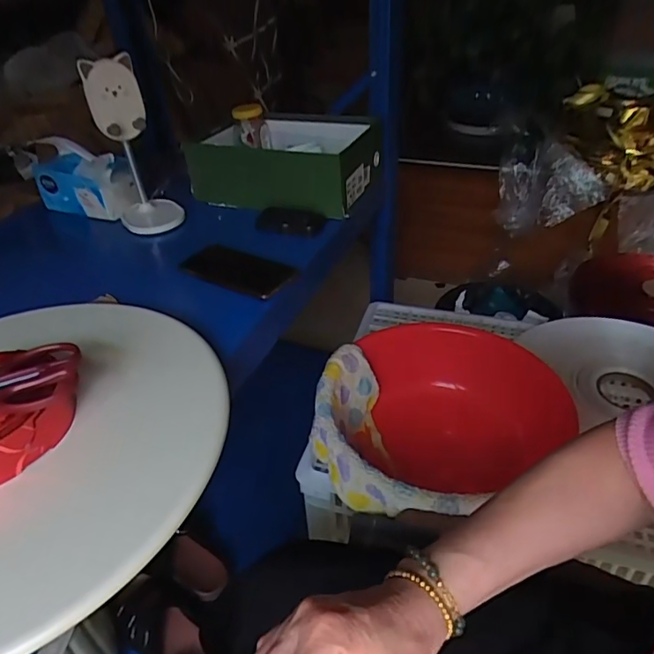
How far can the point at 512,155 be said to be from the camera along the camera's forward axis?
1.34 meters

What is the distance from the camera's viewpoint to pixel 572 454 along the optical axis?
1.131 ft

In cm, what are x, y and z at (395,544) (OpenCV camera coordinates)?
(7.4, 23.4, 53.7)

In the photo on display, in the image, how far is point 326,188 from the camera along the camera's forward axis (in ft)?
2.87

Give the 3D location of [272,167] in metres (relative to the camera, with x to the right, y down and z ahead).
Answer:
(-0.093, -0.272, 0.850)

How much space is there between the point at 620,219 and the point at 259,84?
140.1cm

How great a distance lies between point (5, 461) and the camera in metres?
0.41

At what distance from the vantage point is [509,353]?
2.417 feet

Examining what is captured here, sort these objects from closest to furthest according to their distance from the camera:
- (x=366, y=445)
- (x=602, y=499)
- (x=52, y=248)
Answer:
(x=602, y=499) → (x=366, y=445) → (x=52, y=248)

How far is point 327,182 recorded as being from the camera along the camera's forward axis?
0.86 metres

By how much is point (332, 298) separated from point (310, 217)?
90.8 cm

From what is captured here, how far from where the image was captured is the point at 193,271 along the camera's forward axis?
69.9 centimetres

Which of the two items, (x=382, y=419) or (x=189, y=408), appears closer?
(x=189, y=408)

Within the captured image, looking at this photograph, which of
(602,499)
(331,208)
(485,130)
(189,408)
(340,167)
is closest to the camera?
(602,499)

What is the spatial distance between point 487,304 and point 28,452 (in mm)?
1063

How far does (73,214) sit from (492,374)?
80.2 centimetres

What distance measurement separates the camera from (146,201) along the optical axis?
2.952ft

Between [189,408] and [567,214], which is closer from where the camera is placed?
[189,408]

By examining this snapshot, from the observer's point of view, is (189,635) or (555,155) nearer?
(189,635)

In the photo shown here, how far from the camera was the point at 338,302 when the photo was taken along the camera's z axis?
1.74 m

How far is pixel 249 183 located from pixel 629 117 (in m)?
0.93

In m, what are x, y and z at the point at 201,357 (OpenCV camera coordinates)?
(-0.135, 0.033, 0.537)

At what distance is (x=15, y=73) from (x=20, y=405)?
145.7 centimetres
